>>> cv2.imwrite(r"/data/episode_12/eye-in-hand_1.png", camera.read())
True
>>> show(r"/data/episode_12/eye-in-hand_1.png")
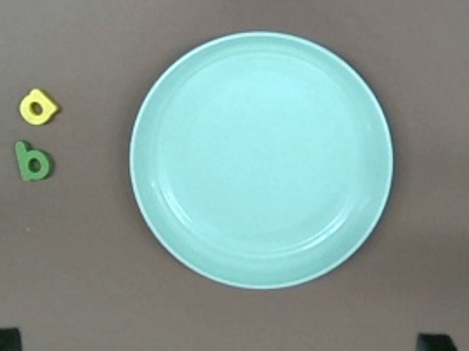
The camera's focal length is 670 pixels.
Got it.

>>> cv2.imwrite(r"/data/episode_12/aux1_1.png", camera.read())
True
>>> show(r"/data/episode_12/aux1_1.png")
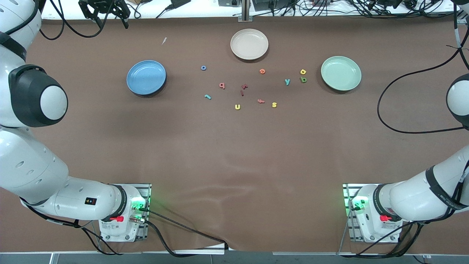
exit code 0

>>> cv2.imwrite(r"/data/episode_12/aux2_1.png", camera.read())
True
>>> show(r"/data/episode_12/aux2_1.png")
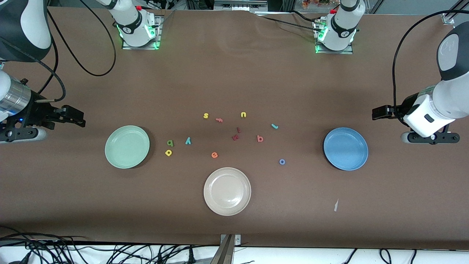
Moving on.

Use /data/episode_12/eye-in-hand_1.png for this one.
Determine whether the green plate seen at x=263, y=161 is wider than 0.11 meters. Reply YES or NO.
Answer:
YES
